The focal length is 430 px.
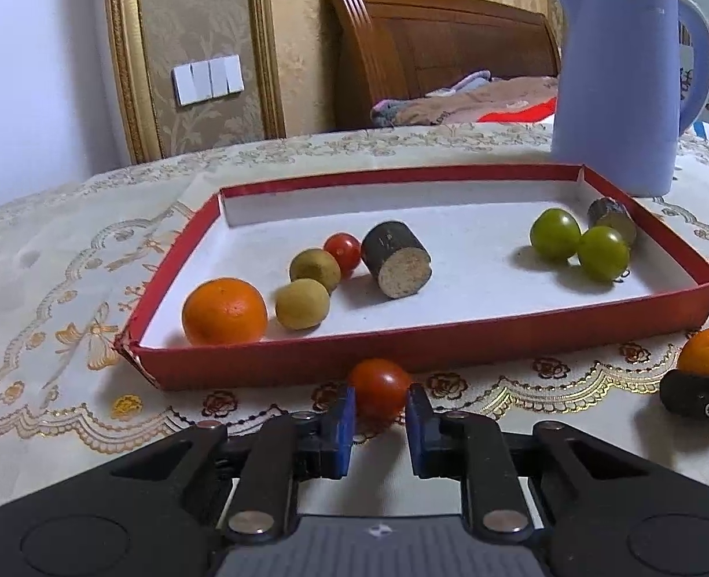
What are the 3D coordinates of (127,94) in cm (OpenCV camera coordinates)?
(-47.1, -39.6, 73.9)

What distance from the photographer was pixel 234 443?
0.312 feet

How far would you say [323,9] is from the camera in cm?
107.8

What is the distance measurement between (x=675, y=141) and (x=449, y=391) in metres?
0.405

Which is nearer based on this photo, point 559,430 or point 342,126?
point 559,430

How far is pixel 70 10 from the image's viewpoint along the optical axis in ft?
2.074

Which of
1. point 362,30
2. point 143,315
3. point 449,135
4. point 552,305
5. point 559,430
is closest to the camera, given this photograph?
point 559,430

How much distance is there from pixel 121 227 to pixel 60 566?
41.4 centimetres

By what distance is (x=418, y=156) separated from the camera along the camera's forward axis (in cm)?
48.6

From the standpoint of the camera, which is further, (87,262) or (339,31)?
(339,31)

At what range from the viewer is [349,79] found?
1.159m

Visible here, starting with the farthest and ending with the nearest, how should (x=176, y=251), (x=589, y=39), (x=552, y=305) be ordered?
1. (x=589, y=39)
2. (x=176, y=251)
3. (x=552, y=305)

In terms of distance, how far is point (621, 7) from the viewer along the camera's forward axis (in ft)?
0.962

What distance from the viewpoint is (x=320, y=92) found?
1.174m

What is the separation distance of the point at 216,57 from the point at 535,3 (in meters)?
2.195

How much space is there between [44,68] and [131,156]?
0.300 metres

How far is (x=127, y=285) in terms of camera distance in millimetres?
284

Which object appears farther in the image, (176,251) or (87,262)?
(87,262)

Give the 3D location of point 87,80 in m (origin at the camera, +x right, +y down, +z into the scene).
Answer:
(-0.592, -0.451, 0.737)

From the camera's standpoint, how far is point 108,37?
26.15 inches

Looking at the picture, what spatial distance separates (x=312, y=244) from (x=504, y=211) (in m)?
0.157

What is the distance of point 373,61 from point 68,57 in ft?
2.695

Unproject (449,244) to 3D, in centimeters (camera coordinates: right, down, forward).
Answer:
(6.6, -3.1, 29.9)
